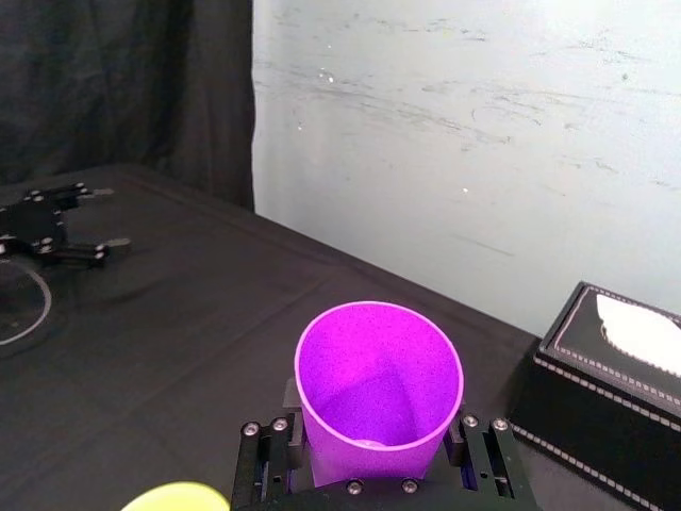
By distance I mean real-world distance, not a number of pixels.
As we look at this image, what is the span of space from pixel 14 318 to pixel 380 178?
616 mm

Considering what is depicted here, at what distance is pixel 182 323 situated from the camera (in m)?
0.446

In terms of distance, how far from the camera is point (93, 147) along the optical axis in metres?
0.790

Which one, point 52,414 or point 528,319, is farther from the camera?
point 528,319

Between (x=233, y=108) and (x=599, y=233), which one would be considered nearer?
(x=599, y=233)

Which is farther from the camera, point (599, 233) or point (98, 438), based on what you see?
point (599, 233)

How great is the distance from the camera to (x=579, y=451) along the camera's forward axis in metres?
0.313

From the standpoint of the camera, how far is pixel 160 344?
1.368 ft

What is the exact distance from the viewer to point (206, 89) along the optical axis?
0.868 m

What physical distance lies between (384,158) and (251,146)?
286 mm

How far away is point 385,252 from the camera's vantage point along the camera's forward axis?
0.891 meters

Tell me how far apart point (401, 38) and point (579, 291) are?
0.528 m

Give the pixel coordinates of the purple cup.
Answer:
(378, 381)

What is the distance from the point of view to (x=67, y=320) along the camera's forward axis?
17.22 inches

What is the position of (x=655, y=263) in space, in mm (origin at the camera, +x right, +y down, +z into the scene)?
(438, 2, 584)

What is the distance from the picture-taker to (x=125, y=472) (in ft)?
0.988

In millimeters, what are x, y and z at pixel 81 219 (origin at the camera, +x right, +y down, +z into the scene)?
(-402, -65, 634)

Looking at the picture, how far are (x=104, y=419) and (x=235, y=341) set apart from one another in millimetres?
132
